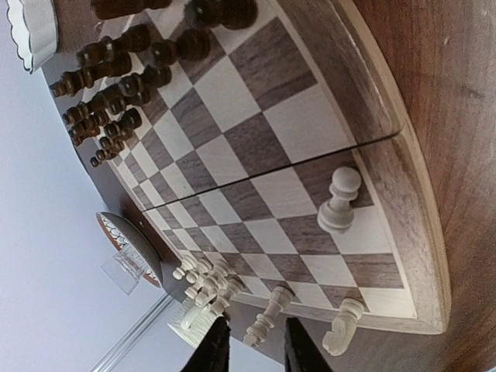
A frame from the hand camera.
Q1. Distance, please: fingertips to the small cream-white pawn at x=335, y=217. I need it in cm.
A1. 5.8 cm

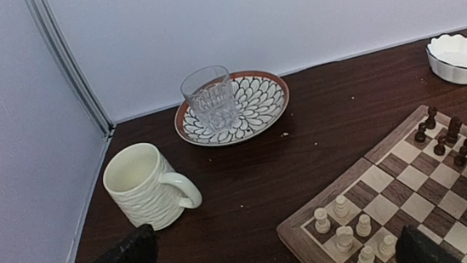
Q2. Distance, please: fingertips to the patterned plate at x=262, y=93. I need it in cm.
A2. 44.9 cm

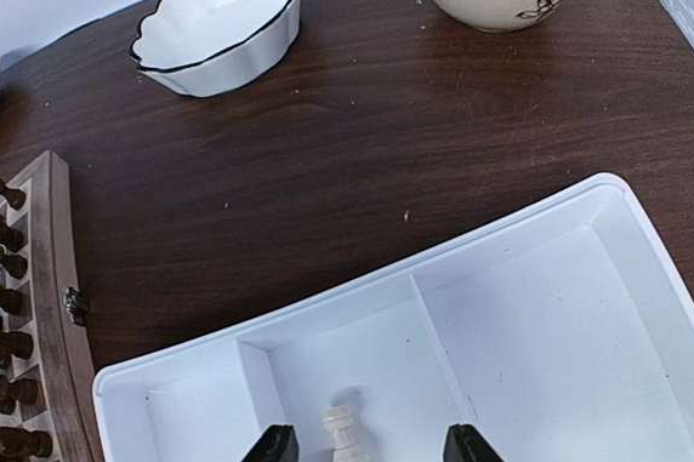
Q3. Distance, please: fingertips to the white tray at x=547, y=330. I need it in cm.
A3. 11.9 cm

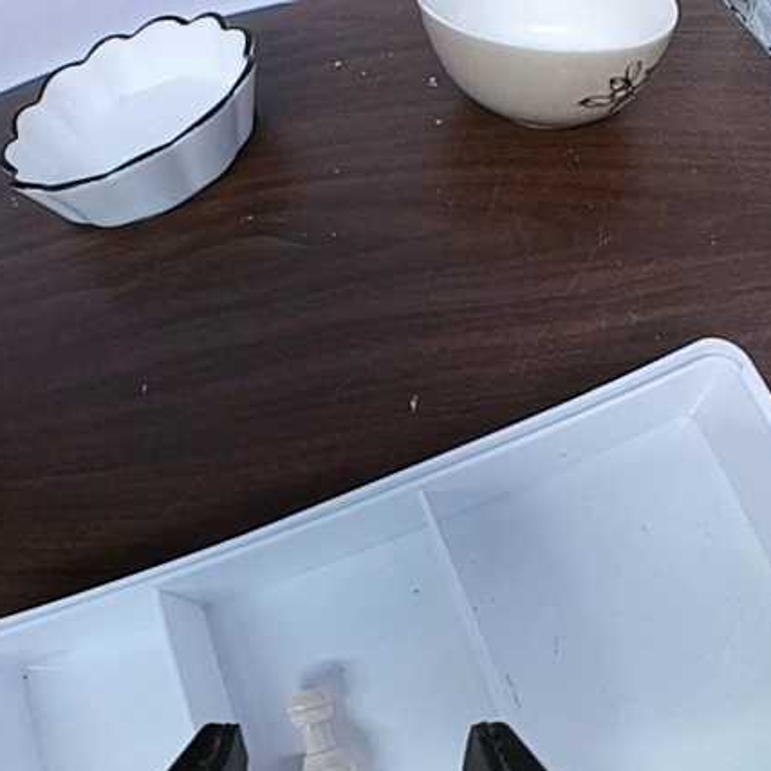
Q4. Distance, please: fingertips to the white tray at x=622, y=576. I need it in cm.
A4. 11.7 cm

